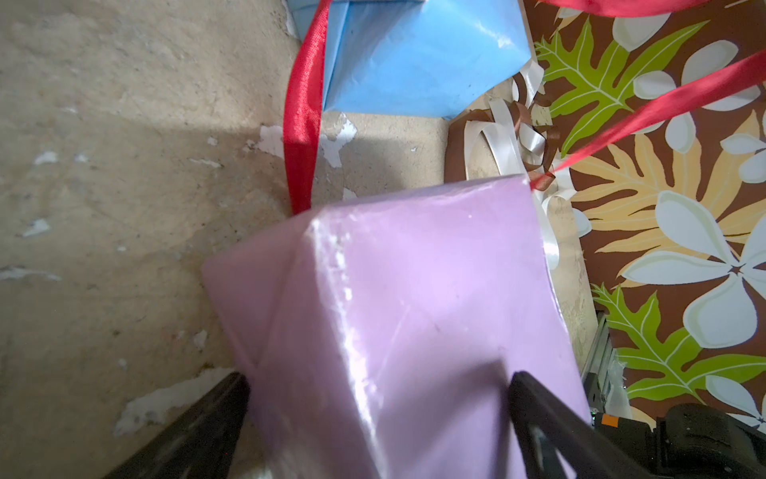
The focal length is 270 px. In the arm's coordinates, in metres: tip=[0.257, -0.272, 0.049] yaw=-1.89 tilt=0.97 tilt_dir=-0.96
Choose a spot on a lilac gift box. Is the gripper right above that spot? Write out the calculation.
Lilac gift box: at (413, 310)
Going straight down, the gripper lands at: (381, 388)
Offset right in the image ≈ -0.014 m (measured in the arm's xy plane; from this camera angle, the point appears right of the landing spot)
Offset up in the image ≈ 0.025 m
Image right, in the arm's axes = (cos(yaw), sin(yaw)) = (cos(-1.89), sin(-1.89)) = (-0.314, -0.949)
Image up, in the arm's axes = (-sin(yaw), cos(yaw)) = (0.949, -0.314)
Move = offset right × image right + offset up × image up = -0.014 × (-0.314, -0.949) + 0.025 × (0.949, -0.314) = (0.028, 0.005) m
Goal = tip + move = (0.257, -0.272) + (0.028, 0.005) = (0.285, -0.267) m
Distance to move = √(0.028² + 0.005²) = 0.028 m
Lined up (within 0.02 m)? 0.028 ≥ 0.02, so no
